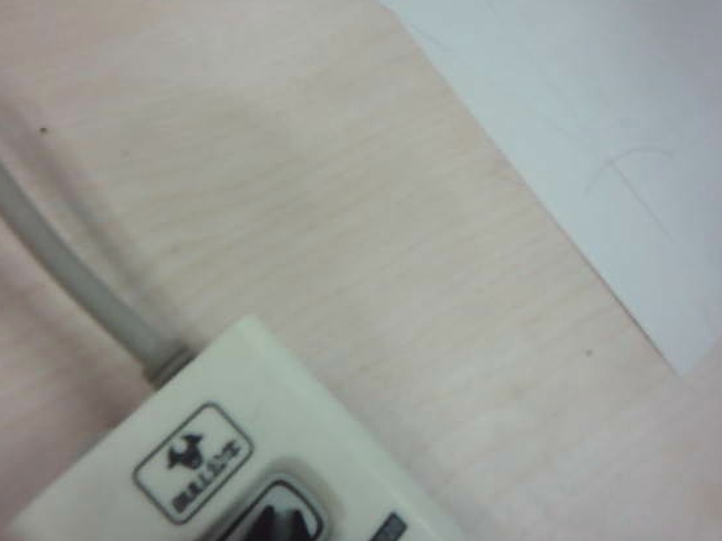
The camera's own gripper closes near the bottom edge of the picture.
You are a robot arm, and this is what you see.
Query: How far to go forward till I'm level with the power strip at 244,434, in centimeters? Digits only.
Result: 1.2
